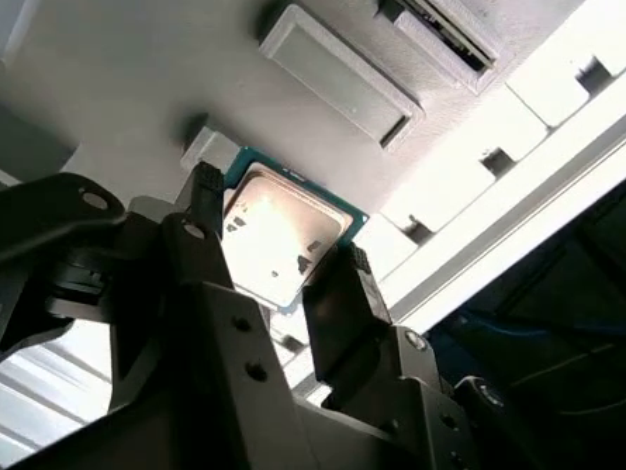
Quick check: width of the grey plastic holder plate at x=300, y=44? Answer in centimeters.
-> 1.7 centimetres.
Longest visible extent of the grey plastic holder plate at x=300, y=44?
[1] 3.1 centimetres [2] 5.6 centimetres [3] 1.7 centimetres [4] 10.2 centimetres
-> [2]
